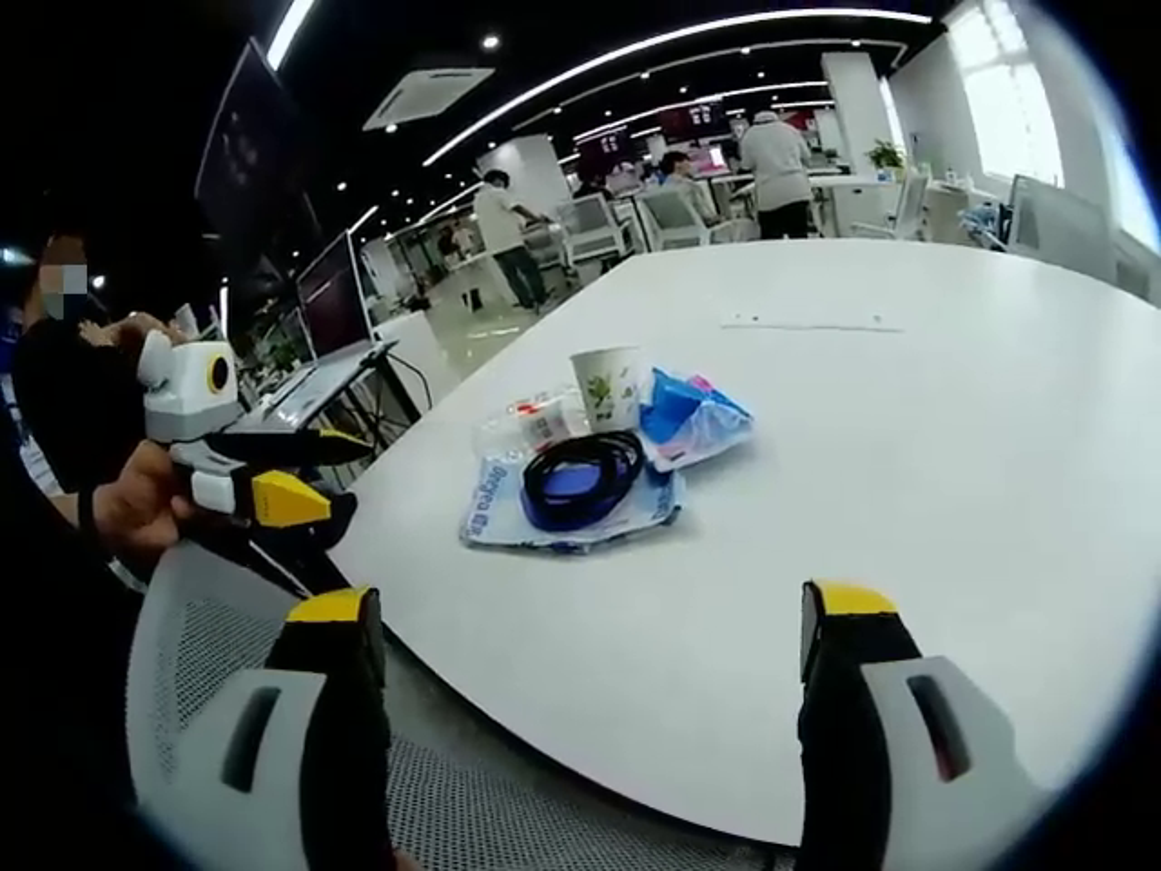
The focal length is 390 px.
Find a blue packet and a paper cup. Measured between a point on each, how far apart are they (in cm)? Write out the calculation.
Blue packet: pixel (690, 418), depth: about 30.3 cm
Paper cup: pixel (608, 385), depth: about 36.2 cm
Gap across the image: about 7.1 cm
Depth gap = 36.2 - 30.3 = 5.9 cm
Straight-line distance = sqrt(gap across the image^2 + depth gap^2) = sqrt(7.1^2 + 5.9^2) = 9.2 cm
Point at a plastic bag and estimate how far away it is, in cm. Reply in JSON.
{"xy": [499, 518], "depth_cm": 35.6}
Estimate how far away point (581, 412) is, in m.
0.459
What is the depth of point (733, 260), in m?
0.819
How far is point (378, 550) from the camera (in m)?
0.380
